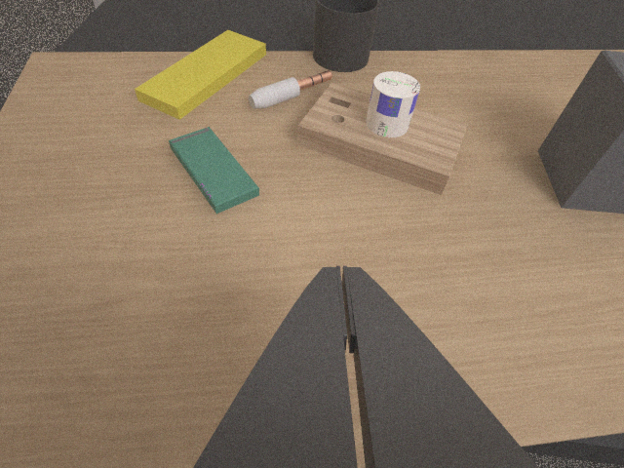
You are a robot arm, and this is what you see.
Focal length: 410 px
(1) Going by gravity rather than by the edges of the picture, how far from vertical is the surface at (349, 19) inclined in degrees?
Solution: about 0°
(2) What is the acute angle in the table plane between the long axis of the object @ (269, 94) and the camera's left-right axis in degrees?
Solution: about 36°
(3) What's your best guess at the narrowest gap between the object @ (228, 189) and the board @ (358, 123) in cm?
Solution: about 4 centimetres
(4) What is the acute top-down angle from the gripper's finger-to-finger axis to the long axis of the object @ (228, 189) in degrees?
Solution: about 56°
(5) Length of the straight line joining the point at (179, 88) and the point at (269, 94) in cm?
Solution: about 6 centimetres
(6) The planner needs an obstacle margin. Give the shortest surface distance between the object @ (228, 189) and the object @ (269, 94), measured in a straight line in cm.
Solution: about 3 centimetres
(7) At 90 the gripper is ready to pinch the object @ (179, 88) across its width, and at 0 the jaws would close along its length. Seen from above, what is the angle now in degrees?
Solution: about 60°
